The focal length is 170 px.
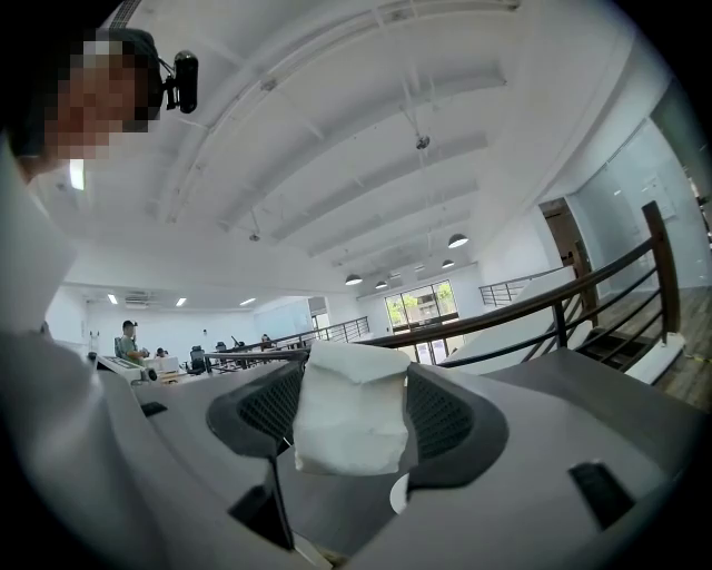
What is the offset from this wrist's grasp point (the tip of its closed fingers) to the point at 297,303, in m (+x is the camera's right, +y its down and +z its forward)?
(-2.241, 0.702, 6.113)

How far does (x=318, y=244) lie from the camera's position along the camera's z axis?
578.7 centimetres

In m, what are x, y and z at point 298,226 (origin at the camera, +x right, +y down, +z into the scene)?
(-1.560, -1.546, 4.298)

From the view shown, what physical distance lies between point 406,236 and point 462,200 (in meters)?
2.28

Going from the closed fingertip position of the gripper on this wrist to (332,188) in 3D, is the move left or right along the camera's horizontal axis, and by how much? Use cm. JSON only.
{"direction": "left", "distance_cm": 53.6}

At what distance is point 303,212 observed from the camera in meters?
4.00

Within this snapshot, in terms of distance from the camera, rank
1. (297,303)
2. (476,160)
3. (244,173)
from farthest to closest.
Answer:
(297,303)
(476,160)
(244,173)

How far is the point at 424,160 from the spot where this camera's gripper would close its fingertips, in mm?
4161

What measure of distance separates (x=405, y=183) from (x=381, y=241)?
9.187 feet

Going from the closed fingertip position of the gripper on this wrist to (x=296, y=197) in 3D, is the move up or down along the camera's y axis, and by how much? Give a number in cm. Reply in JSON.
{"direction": "up", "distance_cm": 198.9}

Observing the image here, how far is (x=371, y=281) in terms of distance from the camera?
7.75 m

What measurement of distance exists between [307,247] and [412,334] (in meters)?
5.53

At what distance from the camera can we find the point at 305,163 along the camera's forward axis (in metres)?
2.37

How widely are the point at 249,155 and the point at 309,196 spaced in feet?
5.38

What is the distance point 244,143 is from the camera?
5.785 ft

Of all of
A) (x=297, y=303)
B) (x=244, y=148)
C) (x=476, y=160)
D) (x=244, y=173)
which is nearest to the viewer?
(x=244, y=148)

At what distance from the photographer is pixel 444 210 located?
15.894 feet

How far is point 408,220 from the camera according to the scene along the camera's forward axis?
521.1 centimetres

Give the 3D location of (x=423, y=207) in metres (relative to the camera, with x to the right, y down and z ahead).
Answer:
(1.941, -2.207, 4.457)

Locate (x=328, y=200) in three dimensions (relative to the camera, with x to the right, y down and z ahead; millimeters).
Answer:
(-674, -2020, 3842)

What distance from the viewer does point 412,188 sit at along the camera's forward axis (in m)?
3.86

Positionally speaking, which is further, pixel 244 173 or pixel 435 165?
pixel 435 165

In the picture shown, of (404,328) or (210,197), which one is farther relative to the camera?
(404,328)

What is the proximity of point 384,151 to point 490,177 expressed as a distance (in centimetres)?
273.5

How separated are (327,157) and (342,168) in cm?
41.4

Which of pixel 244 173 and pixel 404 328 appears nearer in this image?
pixel 244 173

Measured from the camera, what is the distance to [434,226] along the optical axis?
5621 millimetres
